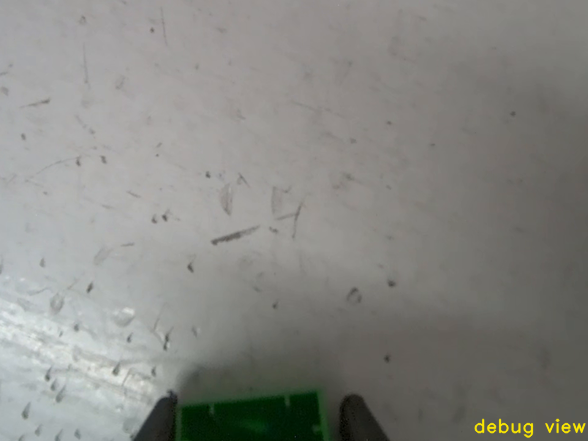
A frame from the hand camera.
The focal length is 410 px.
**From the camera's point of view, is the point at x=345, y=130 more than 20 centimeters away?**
No.

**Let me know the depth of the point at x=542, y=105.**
10.3 centimeters.

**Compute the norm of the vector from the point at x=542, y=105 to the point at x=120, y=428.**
12.4 centimeters.

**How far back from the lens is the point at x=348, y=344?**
10.2 centimeters.

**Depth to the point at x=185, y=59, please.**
9.7 centimeters.

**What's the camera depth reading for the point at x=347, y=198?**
10.1 centimeters.

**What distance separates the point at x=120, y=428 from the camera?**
10.0 centimeters.

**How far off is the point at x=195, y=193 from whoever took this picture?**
9.8 centimeters.

